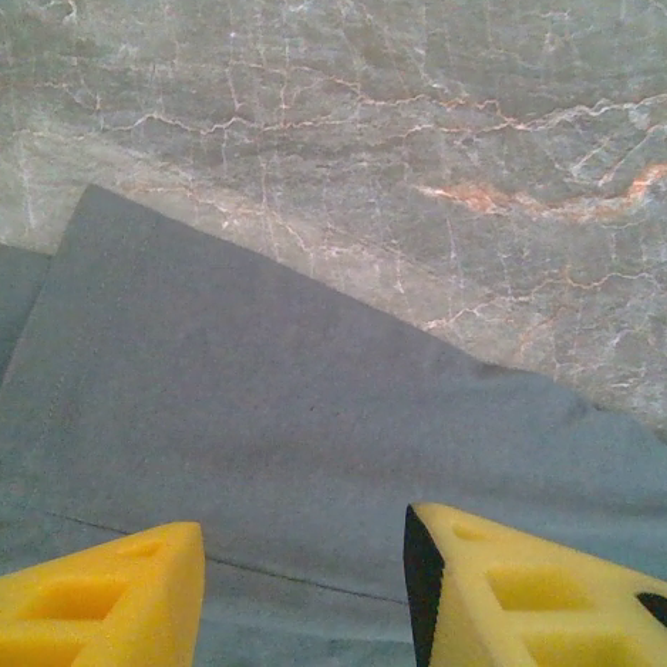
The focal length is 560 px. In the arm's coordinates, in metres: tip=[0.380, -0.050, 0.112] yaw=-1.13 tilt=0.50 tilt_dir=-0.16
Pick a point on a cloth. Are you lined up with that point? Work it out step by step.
Cloth: at (187, 381)
Going straight down, the gripper lands at: (220, 420)
Offset right in the image ~ -0.010 m
Offset up in the image ~ 0.014 m
Image right, in the arm's axes = (cos(yaw), sin(yaw)) = (cos(-1.13), sin(-1.13)) = (0.427, -0.904)
Image up, in the arm's axes = (-sin(yaw), cos(yaw)) = (0.904, 0.427)
Move = offset right * image right + offset up * image up = -0.010 * (0.427, -0.904) + 0.014 * (0.904, 0.427) = (0.008, 0.015) m
Goal = tip + move = (0.380, -0.050) + (0.008, 0.015) = (0.388, -0.035) m
Distance to move = sqrt(0.008**2 + 0.015**2) = 0.017 m
Lined up (within 0.02 m)? 0.017 < 0.02, so yes
